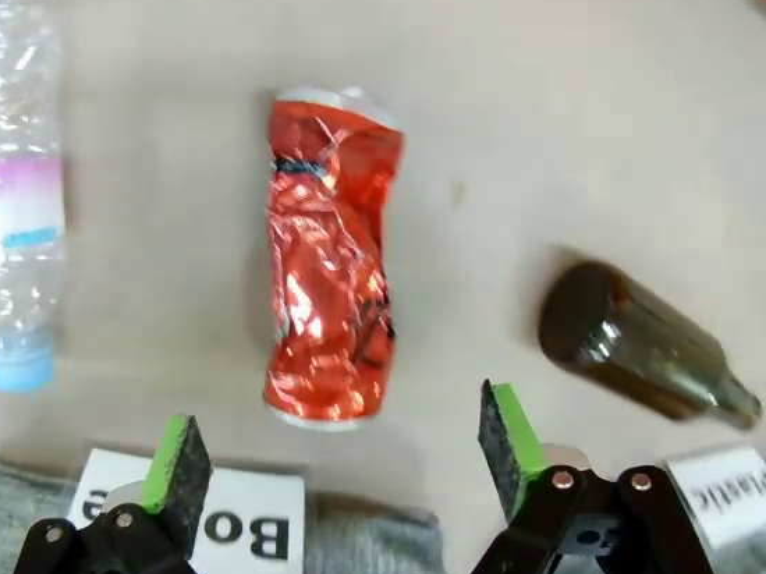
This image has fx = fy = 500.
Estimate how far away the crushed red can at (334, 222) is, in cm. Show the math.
Real size ≈ 12.3 cm
Opposite edges: (331, 425), (336, 91)
Apparent size = √((336 - 331)² + (425 - 91)²) = 334 px
Distance = focal length · real size / apparent size = 500 · 12.3 / 334 = 18.4 cm
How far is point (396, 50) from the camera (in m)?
0.21
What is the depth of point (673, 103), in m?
0.22
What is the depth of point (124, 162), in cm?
20.6
